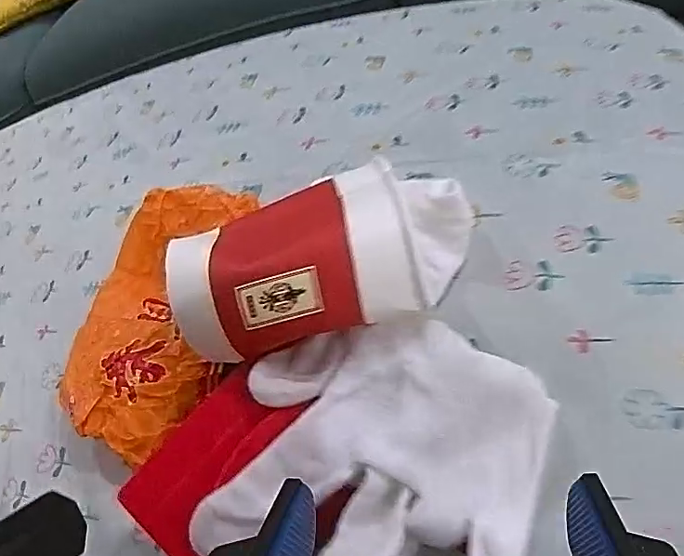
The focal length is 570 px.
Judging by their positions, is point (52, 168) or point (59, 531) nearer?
point (59, 531)

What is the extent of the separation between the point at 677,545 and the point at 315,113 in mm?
302

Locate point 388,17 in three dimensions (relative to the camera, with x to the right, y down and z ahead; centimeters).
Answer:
(2.8, -20.0, 41.0)

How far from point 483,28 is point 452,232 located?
20.7 cm

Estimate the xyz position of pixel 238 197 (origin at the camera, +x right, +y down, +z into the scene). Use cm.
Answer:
(-4.8, -3.7, 25.9)

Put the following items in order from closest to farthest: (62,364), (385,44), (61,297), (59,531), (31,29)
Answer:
(59,531), (62,364), (61,297), (385,44), (31,29)

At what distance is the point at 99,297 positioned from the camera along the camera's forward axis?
0.876ft

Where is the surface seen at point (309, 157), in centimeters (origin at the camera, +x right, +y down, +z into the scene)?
(-2.0, -6.8, 32.1)

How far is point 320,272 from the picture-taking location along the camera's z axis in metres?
0.175

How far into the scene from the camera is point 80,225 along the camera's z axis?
1.192ft

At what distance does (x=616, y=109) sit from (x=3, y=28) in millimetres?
1260

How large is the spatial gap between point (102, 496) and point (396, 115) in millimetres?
250

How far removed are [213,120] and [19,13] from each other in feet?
3.224

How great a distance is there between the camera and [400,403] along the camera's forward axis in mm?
167

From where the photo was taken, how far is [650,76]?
28.9 cm

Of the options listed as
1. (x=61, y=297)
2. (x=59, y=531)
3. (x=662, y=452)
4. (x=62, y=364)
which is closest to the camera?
(x=59, y=531)

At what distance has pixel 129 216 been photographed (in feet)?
1.140

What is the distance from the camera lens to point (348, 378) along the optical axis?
17.5cm

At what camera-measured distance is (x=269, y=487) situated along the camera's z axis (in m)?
0.166

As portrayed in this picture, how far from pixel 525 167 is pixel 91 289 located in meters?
0.247

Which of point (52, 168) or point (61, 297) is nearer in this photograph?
point (61, 297)

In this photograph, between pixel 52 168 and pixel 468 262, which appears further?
pixel 52 168

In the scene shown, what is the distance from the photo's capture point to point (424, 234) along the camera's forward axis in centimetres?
23.5
